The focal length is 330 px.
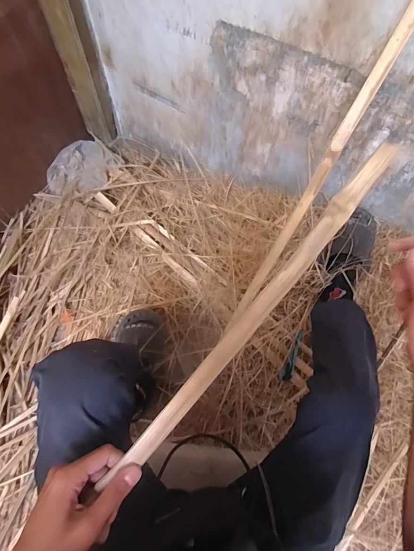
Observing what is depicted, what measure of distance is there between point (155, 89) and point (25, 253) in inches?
25.18

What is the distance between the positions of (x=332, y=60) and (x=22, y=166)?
916mm

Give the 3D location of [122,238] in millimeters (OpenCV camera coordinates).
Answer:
(-266, -117, 1033)

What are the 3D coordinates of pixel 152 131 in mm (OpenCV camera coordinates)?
(-185, -491, 1117)

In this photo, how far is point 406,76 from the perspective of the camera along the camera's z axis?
23.69 inches

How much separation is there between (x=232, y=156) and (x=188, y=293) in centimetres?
44.5

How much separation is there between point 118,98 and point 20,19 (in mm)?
331

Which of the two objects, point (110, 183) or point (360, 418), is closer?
point (360, 418)

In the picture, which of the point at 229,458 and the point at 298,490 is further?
the point at 229,458

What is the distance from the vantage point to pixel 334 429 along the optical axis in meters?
0.452

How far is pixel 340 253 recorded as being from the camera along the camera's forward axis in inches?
32.53

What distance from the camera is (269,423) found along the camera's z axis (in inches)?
32.84

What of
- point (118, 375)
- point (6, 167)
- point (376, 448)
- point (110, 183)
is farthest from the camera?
point (110, 183)

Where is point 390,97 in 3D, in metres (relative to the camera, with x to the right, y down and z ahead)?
(0.360, -0.348, 0.642)

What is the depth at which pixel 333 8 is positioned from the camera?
0.584 metres

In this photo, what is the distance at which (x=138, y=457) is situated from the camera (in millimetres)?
356

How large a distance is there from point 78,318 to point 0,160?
0.518m

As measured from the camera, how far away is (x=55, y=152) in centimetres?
111.5

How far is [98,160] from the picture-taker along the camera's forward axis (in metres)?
1.168

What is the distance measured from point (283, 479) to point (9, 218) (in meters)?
1.088

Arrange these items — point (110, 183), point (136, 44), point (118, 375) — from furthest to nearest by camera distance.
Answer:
point (110, 183), point (136, 44), point (118, 375)

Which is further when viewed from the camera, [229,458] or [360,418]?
[229,458]

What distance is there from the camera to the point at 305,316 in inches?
33.11
